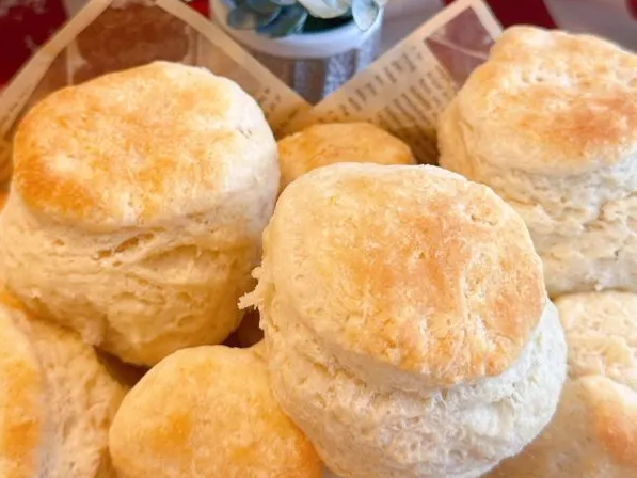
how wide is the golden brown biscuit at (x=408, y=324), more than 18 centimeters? No.
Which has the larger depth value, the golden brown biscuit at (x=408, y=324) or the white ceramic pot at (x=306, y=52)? The more distant is the white ceramic pot.
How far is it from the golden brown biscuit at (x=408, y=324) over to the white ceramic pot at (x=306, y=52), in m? About 0.138 meters.
